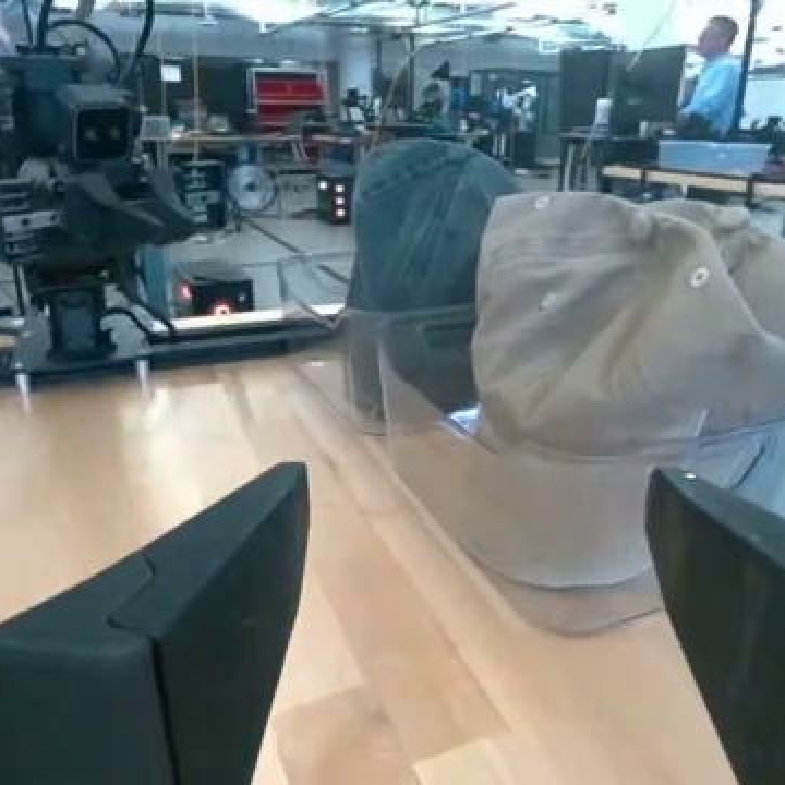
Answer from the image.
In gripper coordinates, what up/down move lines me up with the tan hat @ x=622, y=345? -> down 3.7 cm
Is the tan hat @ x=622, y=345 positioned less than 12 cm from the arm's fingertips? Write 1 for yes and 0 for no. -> 0
